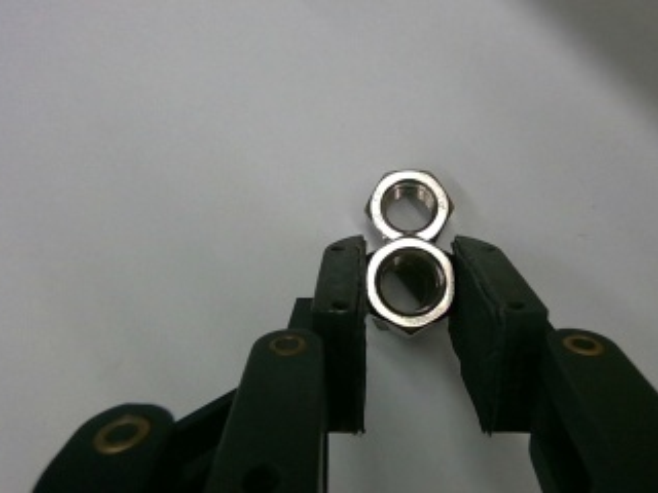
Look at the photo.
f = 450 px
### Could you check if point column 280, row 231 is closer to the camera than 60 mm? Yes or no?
No

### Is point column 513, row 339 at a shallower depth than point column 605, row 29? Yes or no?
Yes

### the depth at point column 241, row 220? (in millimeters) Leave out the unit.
135

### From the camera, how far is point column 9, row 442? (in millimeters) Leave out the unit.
129

